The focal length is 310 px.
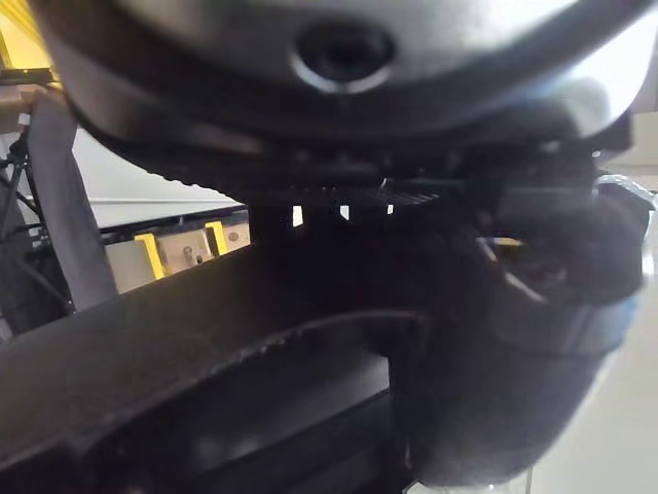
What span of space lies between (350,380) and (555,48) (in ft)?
0.227

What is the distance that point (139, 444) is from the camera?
0.198ft

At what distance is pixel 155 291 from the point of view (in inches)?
2.92

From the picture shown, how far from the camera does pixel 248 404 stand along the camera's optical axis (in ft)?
0.219

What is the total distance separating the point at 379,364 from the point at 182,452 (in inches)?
1.83

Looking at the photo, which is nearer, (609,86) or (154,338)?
(609,86)

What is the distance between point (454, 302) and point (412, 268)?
0.039 ft

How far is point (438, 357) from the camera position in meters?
0.067

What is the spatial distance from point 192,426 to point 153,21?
0.070m

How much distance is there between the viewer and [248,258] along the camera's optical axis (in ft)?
0.260

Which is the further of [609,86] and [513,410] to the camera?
[513,410]

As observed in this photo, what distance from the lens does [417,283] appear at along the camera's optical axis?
0.222ft

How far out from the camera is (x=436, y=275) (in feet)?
0.216

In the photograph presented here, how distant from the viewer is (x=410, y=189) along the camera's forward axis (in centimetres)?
6.2

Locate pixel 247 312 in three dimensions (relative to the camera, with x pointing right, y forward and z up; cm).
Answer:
(-2.1, 6.8, -1.1)

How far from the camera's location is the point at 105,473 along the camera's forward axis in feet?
0.197

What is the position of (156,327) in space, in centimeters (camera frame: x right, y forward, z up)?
(-4.1, 6.8, -1.4)

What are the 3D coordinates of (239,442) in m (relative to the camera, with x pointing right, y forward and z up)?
(-0.023, 0.070, -0.040)

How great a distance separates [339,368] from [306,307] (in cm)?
1.7

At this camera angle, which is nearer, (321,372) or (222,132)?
(222,132)

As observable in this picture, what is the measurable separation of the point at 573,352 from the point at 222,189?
0.074 m
